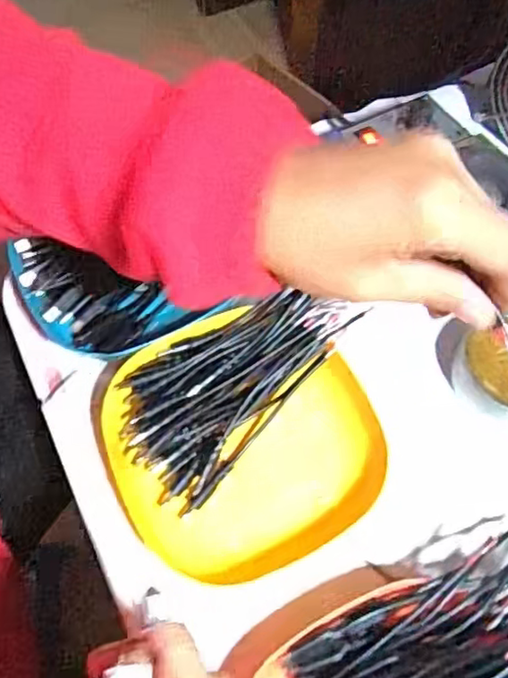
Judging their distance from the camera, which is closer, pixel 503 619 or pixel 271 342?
pixel 503 619

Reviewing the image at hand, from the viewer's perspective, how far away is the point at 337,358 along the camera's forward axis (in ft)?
1.21

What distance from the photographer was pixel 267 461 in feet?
1.21

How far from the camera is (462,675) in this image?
29.5 cm

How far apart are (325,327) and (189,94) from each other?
0.17 metres

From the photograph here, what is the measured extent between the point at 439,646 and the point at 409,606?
2.0 centimetres

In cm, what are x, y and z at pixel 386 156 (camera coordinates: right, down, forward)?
(4.9, -6.8, 22.1)

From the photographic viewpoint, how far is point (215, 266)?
0.791 ft

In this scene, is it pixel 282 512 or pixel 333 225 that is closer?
pixel 333 225

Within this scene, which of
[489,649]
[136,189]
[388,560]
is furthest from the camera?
[388,560]

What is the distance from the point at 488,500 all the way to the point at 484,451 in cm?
2.8

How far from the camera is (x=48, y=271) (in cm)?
38.9

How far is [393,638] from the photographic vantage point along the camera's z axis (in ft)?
1.00

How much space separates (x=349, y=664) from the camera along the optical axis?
0.30 meters

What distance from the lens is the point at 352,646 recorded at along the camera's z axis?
0.31 meters

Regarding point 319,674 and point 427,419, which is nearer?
point 319,674

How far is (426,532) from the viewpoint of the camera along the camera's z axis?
355 millimetres

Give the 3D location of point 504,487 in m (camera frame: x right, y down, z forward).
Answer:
(0.144, 0.082, 0.370)

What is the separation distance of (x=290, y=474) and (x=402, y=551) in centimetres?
7.1

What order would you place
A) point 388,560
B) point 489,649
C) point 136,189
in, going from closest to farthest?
point 136,189
point 489,649
point 388,560

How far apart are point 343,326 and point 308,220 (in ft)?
0.49

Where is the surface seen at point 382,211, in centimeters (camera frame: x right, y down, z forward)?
(4.6, -4.6, 21.7)

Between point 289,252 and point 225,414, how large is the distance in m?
0.15
